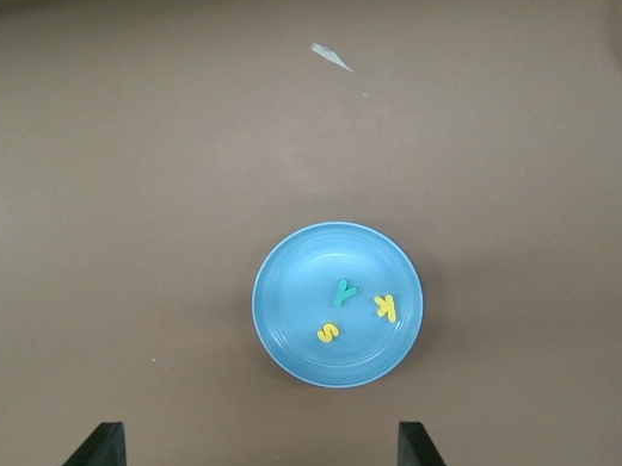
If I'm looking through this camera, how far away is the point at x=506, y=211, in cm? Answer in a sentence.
I'd estimate 54.4 cm.
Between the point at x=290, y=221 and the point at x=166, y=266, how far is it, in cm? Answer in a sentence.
I'd say 16.5 cm.
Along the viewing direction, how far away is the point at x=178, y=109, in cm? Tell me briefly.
Approximately 55.4 cm.
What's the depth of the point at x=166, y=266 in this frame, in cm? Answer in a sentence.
It's about 56.7 cm away.
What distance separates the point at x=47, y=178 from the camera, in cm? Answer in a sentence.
The point at x=47, y=178 sits about 56.7 cm away.
